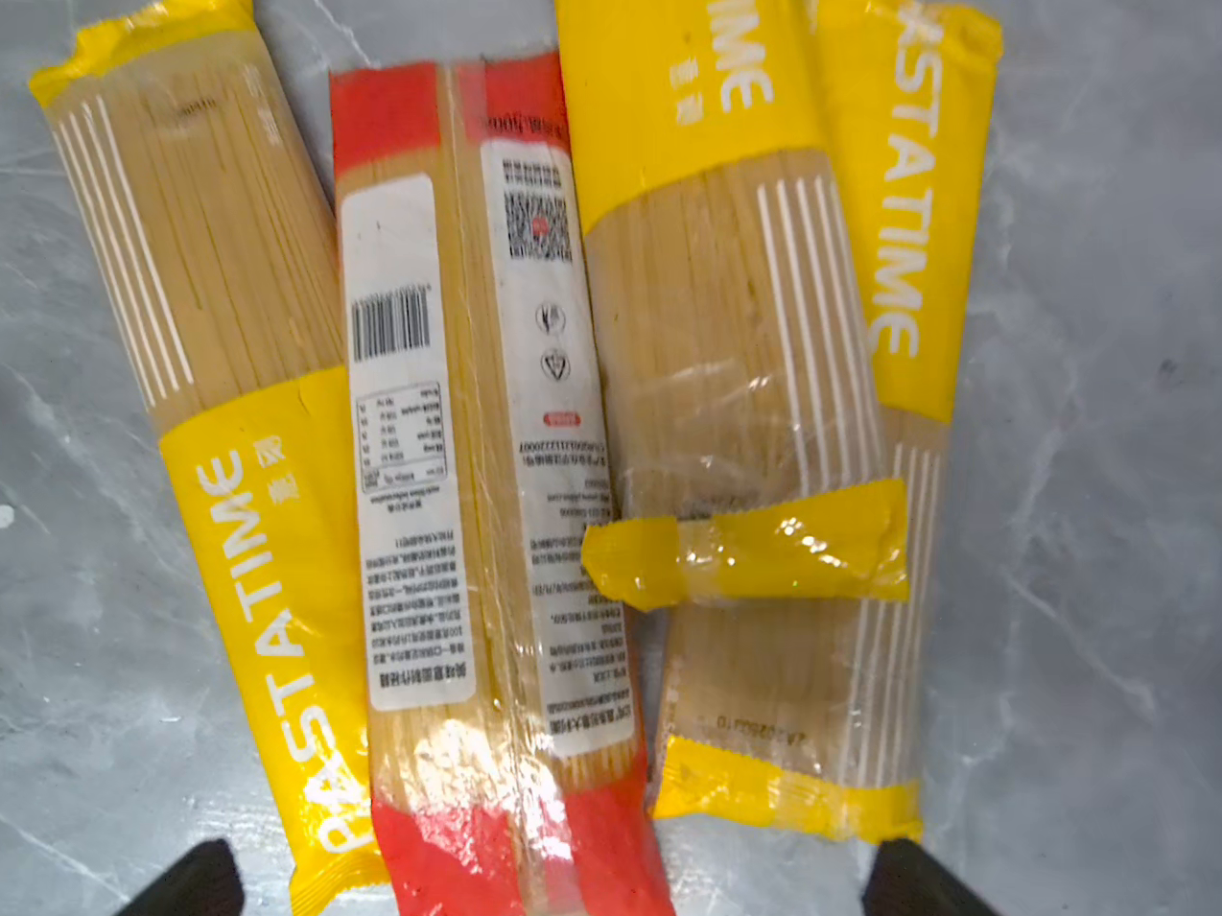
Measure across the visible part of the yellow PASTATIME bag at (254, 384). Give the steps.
Physical size ≈ 26.9 cm
Edges: (137, 13), (367, 742)
Size in pixels = √((367 − 137)² + (742 − 13)²) = 764 px
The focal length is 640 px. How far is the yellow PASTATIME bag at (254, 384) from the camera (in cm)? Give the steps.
Depth = focal length × physical size / size in pixels = 640 × 26.9 / 764 = 22.5 cm
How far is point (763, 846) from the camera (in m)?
0.218
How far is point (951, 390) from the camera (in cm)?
20.7
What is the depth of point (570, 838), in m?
0.186
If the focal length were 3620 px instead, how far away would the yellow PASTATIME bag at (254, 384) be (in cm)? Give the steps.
Depth = focal length × physical size / size in pixels = 3620 × 26.9 / 764 = 127.5 cm
